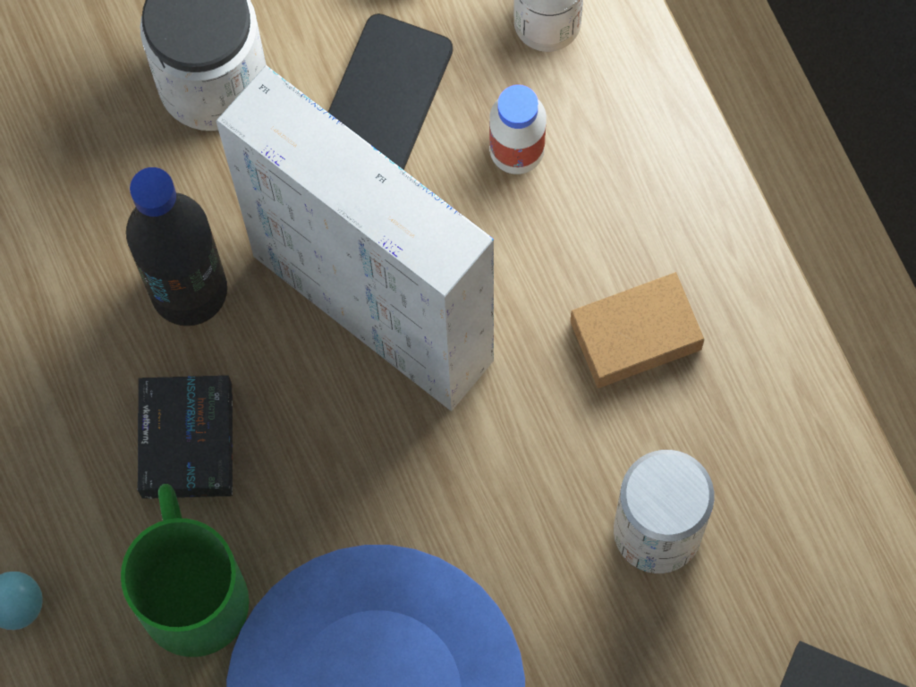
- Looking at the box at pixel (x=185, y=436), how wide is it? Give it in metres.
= 0.07
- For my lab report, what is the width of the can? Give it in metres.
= 0.06
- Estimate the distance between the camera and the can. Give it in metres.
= 1.89
